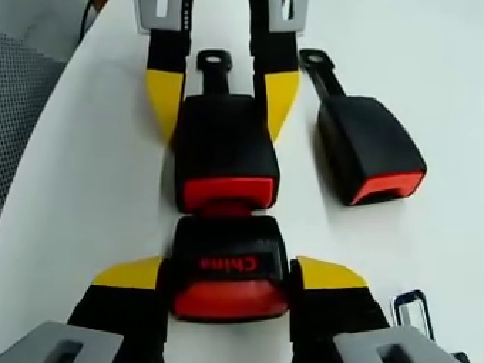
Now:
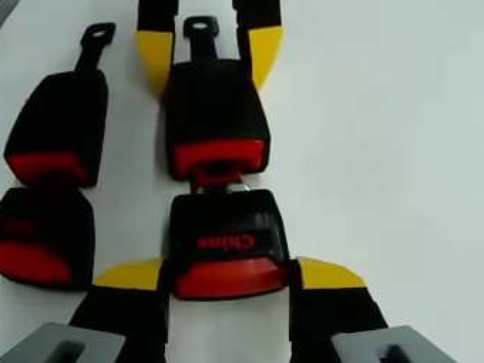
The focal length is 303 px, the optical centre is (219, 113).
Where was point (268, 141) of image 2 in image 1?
moved
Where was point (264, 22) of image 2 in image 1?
moved
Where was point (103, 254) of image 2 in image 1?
hidden
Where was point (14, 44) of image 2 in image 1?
[108, 55]
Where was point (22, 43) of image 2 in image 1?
[118, 54]
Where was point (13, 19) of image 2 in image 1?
[96, 28]
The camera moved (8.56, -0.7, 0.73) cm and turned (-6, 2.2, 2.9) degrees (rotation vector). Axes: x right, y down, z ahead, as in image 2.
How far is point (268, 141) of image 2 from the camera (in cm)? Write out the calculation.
Same point in image 1: it moved, so can't triangulate
Estimated depth ~ 14.5 cm
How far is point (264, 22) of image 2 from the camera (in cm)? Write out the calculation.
Same point in image 1: it moved, so can't triangulate
Estimated depth ~ 17.1 cm
